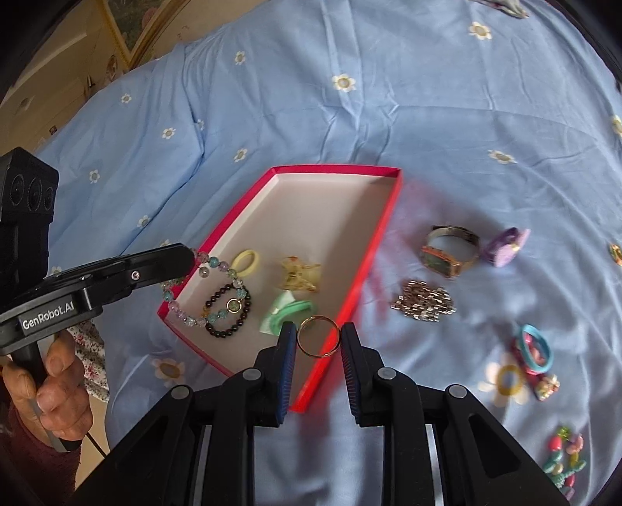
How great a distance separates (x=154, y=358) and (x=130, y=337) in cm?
10.2

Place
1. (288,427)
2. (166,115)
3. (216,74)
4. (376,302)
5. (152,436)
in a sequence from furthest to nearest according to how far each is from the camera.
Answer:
(166,115) > (216,74) > (376,302) > (288,427) > (152,436)

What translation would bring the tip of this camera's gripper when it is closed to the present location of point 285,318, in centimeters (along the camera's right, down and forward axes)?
(-2.9, 0.9, 7.9)

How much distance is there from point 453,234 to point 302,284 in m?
0.162

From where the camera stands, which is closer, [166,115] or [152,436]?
[152,436]

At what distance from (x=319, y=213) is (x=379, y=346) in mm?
187

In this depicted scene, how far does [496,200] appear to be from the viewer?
0.685 feet

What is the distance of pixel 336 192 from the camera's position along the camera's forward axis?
317mm

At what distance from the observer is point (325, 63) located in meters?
0.361

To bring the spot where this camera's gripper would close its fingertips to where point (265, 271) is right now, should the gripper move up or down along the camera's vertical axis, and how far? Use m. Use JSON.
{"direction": "up", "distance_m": 0.031}

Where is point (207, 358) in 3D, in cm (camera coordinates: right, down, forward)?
(-9.7, 8.2, 18.7)

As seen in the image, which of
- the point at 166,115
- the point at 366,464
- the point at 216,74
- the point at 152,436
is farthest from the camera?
the point at 166,115

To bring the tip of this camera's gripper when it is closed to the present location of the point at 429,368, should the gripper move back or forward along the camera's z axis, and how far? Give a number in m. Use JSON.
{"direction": "forward", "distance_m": 0.019}

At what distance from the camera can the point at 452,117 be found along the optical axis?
0.308 metres

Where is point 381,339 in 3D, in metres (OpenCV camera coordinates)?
(0.051, 0.057, 0.176)

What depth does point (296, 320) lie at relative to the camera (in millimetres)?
208

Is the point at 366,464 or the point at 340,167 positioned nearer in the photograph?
the point at 366,464

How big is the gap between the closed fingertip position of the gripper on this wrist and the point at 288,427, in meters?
0.089

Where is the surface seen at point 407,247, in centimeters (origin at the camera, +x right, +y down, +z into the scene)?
(9.3, -1.9, 23.1)

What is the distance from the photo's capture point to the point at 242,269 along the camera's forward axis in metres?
0.277

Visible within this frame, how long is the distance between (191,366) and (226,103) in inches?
26.94

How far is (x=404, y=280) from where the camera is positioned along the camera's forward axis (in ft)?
0.682

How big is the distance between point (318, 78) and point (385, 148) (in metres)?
0.227

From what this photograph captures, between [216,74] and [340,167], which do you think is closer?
[340,167]

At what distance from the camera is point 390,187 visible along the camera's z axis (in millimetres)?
286

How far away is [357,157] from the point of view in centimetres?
38.1

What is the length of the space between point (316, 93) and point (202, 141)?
1.525 ft
